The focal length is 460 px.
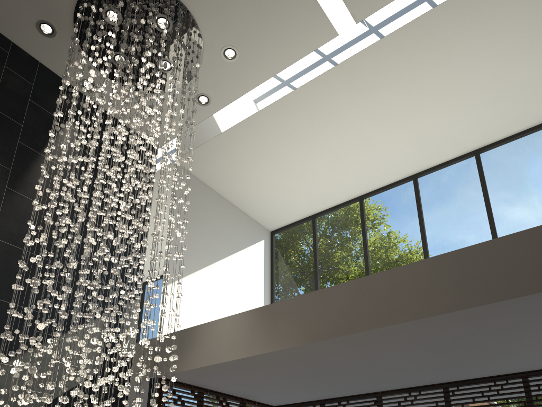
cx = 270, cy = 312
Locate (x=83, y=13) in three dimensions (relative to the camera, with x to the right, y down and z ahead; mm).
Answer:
(-1844, -2951, 4499)

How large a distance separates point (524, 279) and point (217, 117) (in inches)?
164

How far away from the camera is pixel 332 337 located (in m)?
4.00

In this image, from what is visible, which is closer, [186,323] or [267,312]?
[267,312]

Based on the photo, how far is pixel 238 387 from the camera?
5.76 meters

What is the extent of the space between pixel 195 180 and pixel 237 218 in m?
0.99

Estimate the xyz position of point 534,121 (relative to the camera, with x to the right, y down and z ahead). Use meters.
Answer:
(3.35, -2.44, 5.79)

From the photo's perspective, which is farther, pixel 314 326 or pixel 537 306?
pixel 314 326

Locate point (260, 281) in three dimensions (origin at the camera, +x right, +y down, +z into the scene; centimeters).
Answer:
(-18, -53, 756)

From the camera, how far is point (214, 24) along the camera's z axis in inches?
182

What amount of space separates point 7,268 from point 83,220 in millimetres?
1380

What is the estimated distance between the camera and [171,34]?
4705 mm

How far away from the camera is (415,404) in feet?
18.5

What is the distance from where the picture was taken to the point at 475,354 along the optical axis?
443 centimetres

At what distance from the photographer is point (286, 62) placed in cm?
502

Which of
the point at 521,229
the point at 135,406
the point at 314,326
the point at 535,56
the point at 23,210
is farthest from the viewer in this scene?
the point at 521,229

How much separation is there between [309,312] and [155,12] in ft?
10.5

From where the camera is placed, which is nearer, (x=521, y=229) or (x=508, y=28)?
(x=508, y=28)

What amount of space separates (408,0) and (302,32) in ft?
3.45

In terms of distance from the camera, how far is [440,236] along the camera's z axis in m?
6.21

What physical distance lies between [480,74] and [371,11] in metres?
1.56

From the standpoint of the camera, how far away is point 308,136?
6.05 m

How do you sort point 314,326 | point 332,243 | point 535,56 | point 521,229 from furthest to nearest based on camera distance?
point 332,243
point 521,229
point 535,56
point 314,326
